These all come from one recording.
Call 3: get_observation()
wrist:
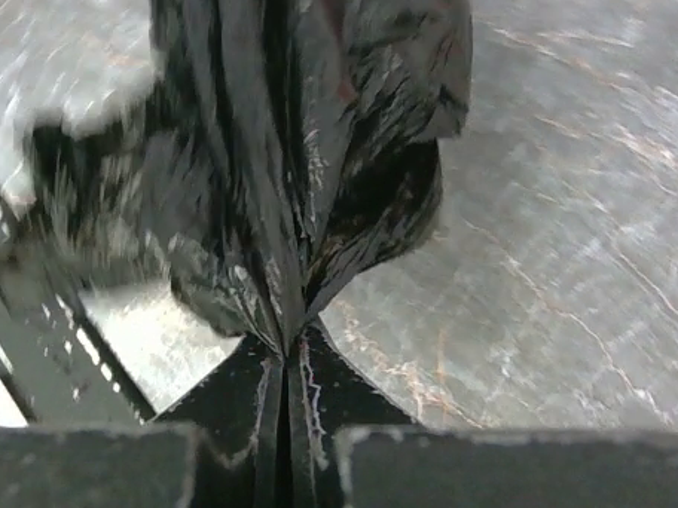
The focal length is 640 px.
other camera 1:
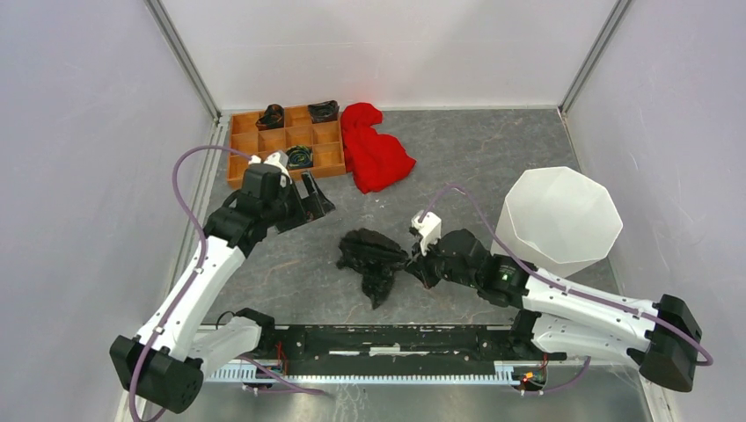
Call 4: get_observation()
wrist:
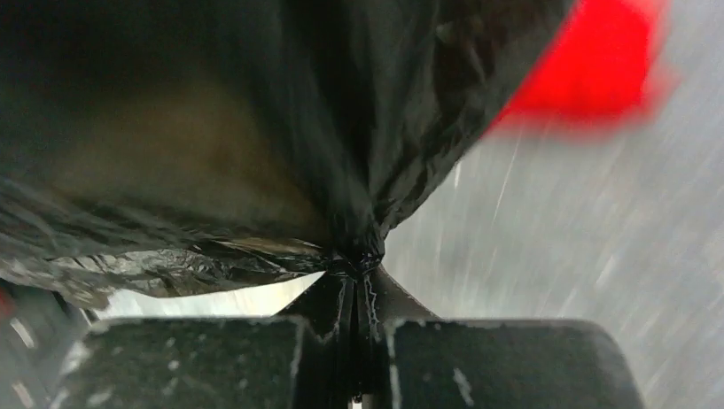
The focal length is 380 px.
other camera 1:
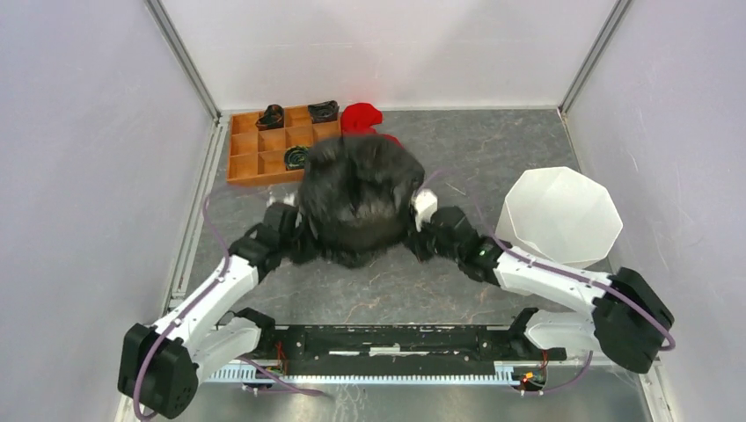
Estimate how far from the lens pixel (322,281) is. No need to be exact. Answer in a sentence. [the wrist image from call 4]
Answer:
The distance from the camera to pixel (322,281) comes out to 100 mm.
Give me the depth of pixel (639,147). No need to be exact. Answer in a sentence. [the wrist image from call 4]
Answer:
Looking through the camera, pixel (639,147) is about 349 mm away.
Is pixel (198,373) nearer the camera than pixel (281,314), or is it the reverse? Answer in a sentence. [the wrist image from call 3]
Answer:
Of pixel (281,314) and pixel (198,373), the one nearer the lens is pixel (281,314).
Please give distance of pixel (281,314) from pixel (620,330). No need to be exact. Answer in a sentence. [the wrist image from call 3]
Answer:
The segment joining pixel (281,314) and pixel (620,330) has a length of 181 mm.
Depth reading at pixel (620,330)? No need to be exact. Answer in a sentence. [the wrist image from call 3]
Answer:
Pixel (620,330) is at a depth of 255 mm.
